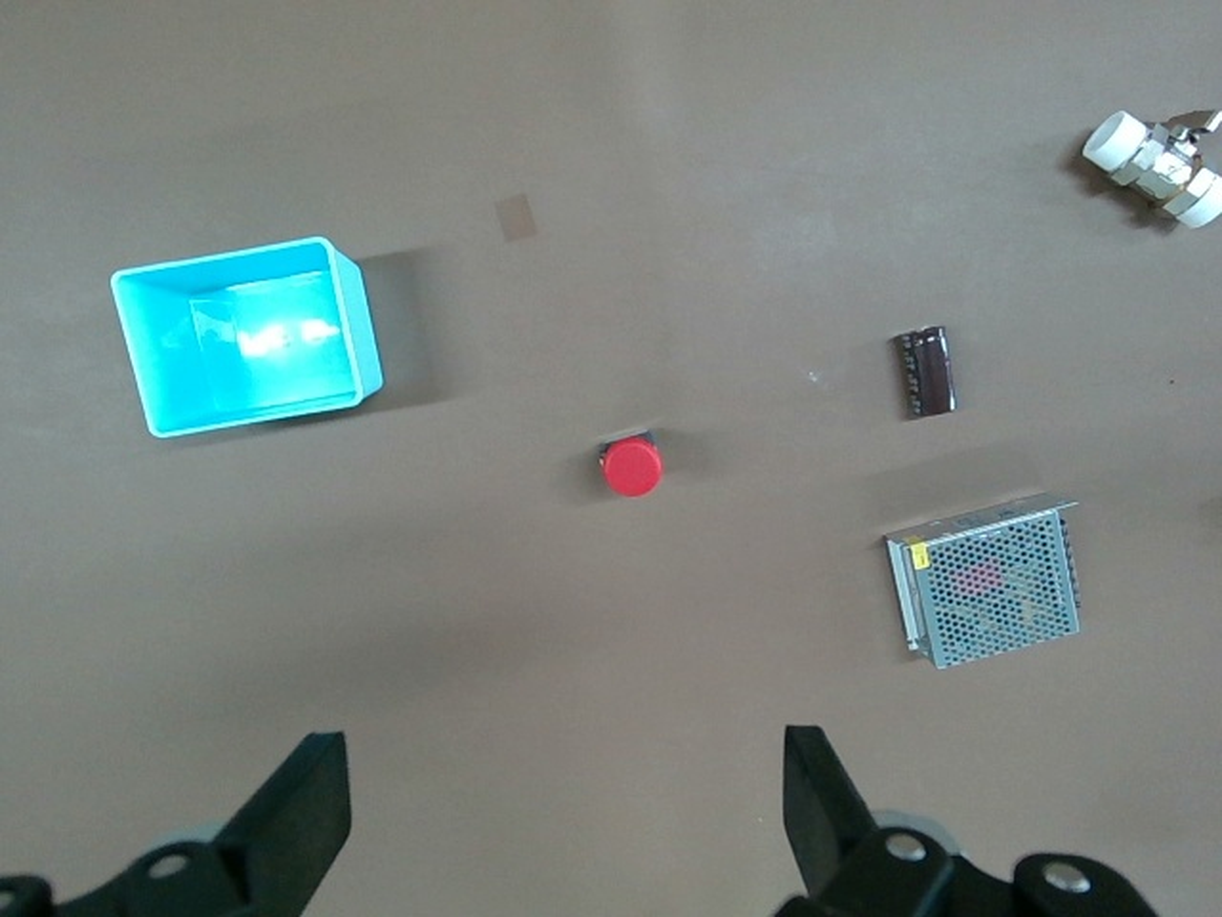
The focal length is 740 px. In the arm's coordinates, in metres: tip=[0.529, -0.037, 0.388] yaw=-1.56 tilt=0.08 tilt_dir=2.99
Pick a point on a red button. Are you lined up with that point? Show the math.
Red button: at (631, 459)
Going straight down, the gripper lands at: (607, 480)
Gap right in the picture ~ 0.015 m
Gap up in the picture ~ 0.013 m
Picture right, in the arm's axes = (cos(yaw), sin(yaw)) = (cos(-1.56), sin(-1.56)) = (0.011, -1.000)
Picture up, in the arm's axes = (-sin(yaw), cos(yaw)) = (1.000, 0.011)
Move = gap right * picture right + gap up * picture up = 0.015 * (0.011, -1.000) + 0.013 * (1.000, 0.011) = (0.013, -0.015) m
Target = tip + move = (0.529, -0.037) + (0.013, -0.015) = (0.542, -0.052) m
Length of the move = sqrt(0.013**2 + (-0.015)**2) = 0.01985 m
Lined up (within 0.02 m)? 0.01985 < 0.02, so yes
